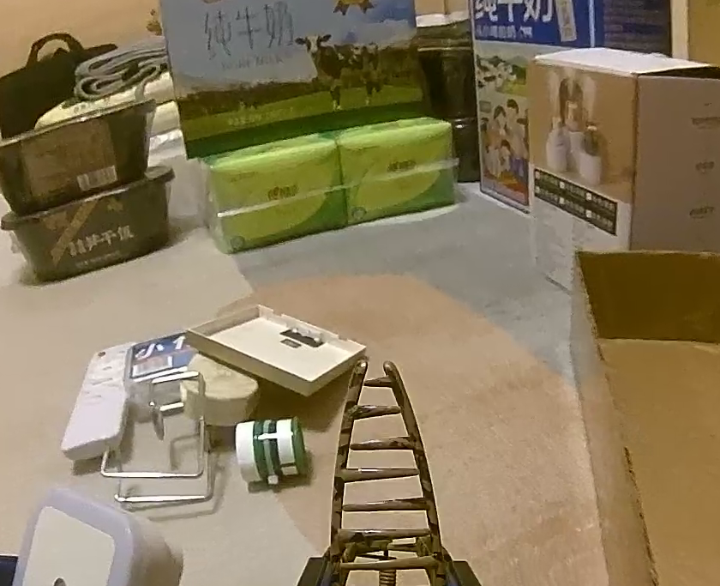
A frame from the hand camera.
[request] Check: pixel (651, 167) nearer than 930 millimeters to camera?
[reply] Yes.
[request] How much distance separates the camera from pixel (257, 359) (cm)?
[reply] Somewhere near 35.8 centimeters.
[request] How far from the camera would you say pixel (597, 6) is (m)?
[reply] It's about 0.479 meters away.
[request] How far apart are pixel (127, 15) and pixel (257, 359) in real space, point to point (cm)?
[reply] It's about 154.7 centimeters.
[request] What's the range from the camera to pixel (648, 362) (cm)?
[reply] 38.1 centimeters.
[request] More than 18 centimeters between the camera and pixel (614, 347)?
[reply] Yes.
